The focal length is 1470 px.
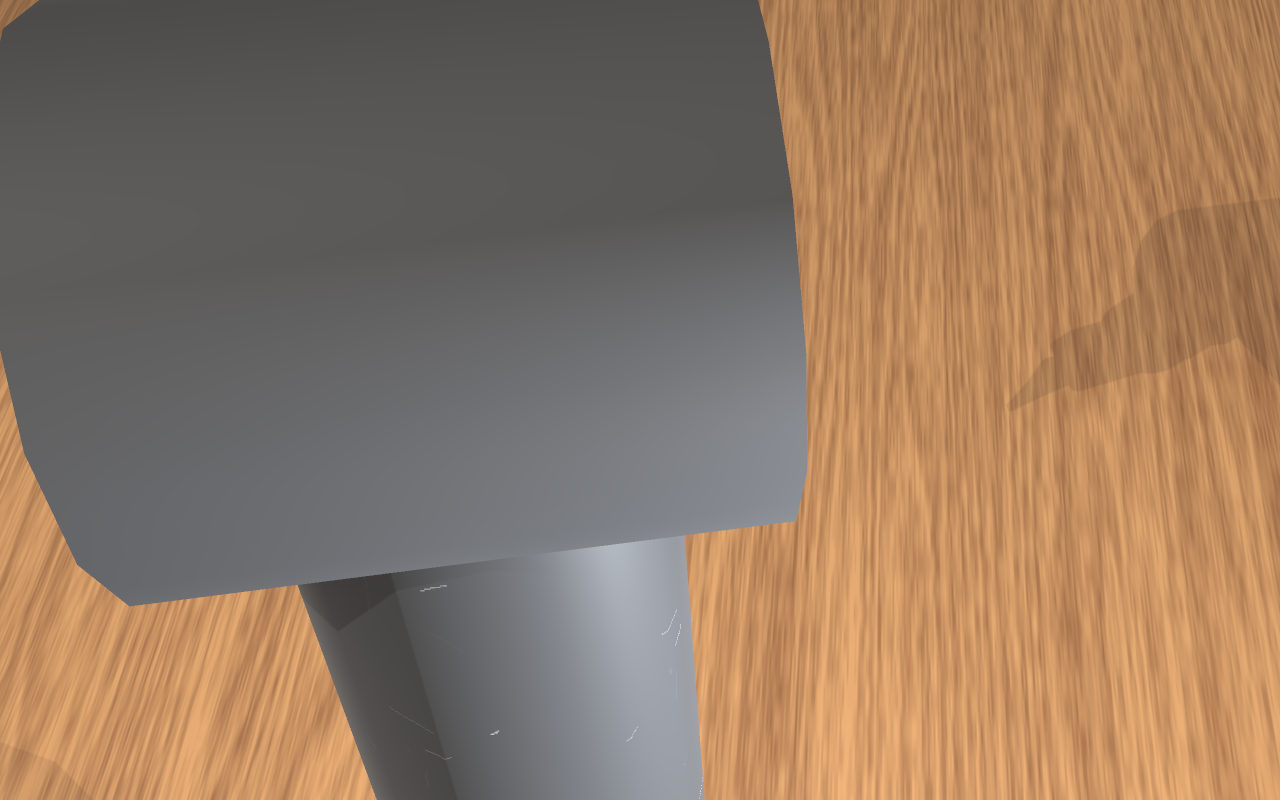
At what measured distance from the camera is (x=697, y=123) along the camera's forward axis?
0.686 feet

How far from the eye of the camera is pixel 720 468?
8.90 inches

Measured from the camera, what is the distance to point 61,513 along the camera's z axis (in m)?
0.218

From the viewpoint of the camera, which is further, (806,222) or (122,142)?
(806,222)

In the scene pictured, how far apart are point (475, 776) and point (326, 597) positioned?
0.055 metres

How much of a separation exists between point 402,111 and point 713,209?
4.6 centimetres

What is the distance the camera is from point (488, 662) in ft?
0.896

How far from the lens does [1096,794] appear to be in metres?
1.348

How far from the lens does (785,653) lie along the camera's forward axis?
1.451 m

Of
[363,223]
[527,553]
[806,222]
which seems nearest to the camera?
[363,223]

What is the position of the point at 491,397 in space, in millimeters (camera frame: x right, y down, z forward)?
(-21, 0, 212)

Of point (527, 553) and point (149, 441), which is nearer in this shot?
point (149, 441)

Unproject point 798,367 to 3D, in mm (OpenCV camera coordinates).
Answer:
(23, -5, 215)

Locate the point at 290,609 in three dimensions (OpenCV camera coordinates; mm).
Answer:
(-358, 215, 1510)

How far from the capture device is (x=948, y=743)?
138.5 centimetres

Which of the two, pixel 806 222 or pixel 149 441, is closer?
pixel 149 441

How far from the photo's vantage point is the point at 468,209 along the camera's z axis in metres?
0.207

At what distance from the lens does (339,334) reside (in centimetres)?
20.8

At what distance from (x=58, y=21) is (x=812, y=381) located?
4.776 feet

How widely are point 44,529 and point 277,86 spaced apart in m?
1.507

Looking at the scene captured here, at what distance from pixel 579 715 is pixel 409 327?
113 millimetres

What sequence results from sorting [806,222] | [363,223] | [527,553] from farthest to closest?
[806,222], [527,553], [363,223]

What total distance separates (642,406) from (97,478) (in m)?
0.080
